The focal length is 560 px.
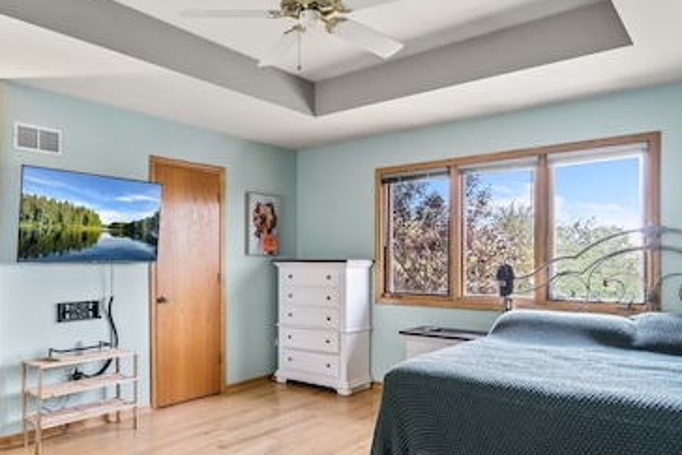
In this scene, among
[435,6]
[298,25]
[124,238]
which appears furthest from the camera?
[124,238]

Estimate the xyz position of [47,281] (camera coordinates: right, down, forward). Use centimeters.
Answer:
(-203, 38, 361)

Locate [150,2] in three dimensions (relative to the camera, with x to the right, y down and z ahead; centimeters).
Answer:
(-106, -124, 298)

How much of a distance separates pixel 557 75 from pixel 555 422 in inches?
87.6

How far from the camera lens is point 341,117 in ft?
15.0

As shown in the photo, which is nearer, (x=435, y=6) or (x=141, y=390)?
(x=435, y=6)

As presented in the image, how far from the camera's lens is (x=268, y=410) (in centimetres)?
440

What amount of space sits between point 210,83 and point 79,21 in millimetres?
955

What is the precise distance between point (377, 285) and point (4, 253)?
3.18m

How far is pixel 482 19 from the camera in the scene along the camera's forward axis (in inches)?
139

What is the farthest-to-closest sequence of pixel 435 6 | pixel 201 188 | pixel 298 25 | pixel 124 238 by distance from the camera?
1. pixel 201 188
2. pixel 124 238
3. pixel 435 6
4. pixel 298 25

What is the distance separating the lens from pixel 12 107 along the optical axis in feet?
11.2

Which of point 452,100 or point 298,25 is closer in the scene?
point 298,25

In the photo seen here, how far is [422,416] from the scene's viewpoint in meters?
2.80

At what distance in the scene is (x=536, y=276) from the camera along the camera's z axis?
14.8 feet

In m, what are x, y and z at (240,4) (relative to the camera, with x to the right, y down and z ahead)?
(-0.56, -1.23, 3.05)

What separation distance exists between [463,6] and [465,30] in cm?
38

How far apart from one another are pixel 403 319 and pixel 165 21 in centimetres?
320

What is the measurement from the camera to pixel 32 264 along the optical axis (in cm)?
353

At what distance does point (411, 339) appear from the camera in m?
4.65

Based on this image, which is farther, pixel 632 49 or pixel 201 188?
pixel 201 188

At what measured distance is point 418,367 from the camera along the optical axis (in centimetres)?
290

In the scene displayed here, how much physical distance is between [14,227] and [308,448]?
2393mm
